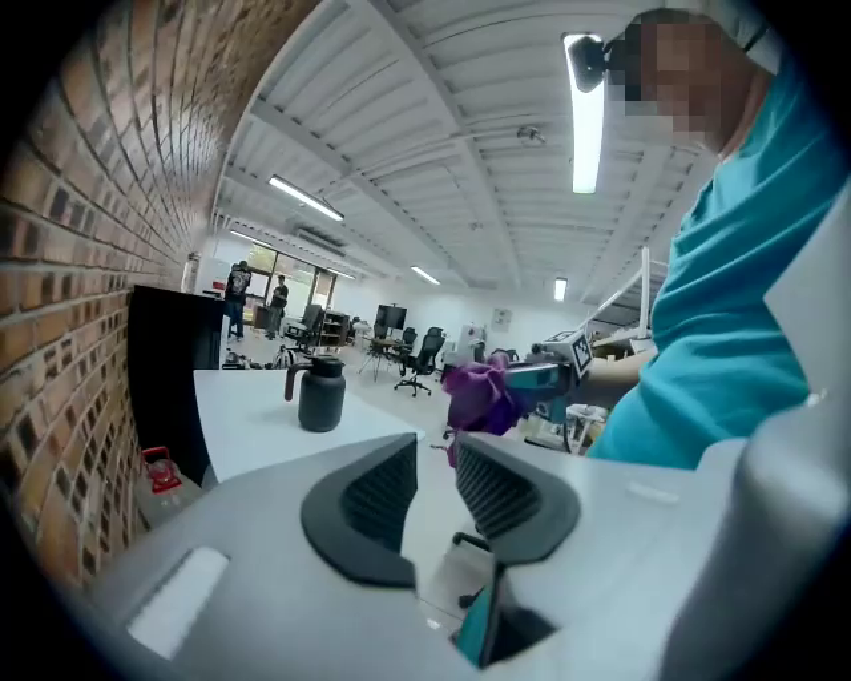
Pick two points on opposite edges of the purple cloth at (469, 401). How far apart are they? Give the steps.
Actual span ≈ 9.0 cm
Opposite edges: (449, 407), (507, 391)
Span in pixels = √((507 - 449)² + (407 - 391)²) = 60 px
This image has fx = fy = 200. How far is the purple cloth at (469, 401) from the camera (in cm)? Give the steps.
Depth = focal length · actual span / span in pixels = 200 · 9.0 / 60 = 30.0 cm
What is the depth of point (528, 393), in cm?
28.3
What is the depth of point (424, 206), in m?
2.636
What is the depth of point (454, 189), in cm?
213.5
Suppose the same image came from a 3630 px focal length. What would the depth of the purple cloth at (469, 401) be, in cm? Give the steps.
Depth = focal length · actual span / span in pixels = 3630 · 9.0 / 60 = 544.5 cm
